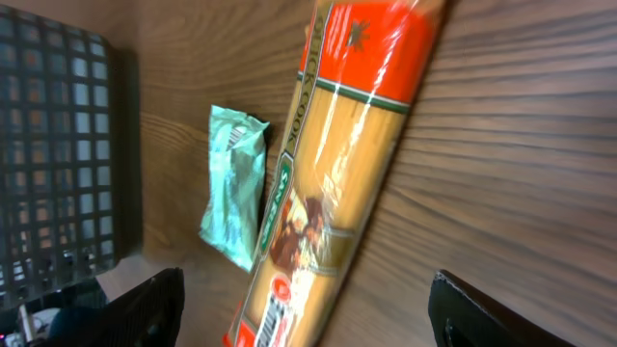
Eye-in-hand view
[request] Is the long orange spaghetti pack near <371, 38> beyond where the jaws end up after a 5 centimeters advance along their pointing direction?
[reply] Yes.
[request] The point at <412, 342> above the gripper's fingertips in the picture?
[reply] No.
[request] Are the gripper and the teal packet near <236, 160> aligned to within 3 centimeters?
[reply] No.
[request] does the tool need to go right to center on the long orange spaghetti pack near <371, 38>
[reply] Yes.
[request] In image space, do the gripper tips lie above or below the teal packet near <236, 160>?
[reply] Below.
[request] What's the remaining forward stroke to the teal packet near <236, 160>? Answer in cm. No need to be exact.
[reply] Roughly 16 centimeters.
